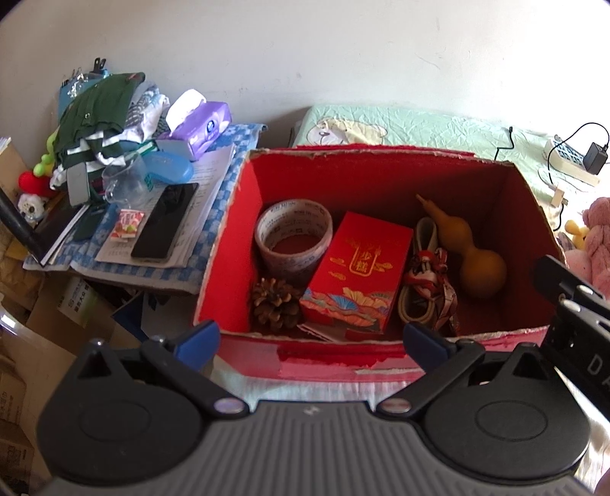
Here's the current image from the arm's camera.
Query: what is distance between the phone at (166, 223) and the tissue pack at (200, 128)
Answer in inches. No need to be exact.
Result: Just about 9 in.
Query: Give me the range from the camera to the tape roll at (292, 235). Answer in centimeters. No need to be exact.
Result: The tape roll at (292, 235) sits about 36 cm away.
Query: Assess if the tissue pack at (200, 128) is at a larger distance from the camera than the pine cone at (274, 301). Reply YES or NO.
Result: YES
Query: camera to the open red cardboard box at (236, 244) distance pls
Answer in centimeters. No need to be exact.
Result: Approximately 24 cm.
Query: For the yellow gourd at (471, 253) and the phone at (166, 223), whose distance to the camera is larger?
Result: Farther: the phone
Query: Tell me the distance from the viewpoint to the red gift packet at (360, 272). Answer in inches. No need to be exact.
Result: It's roughly 11 in from the lens.
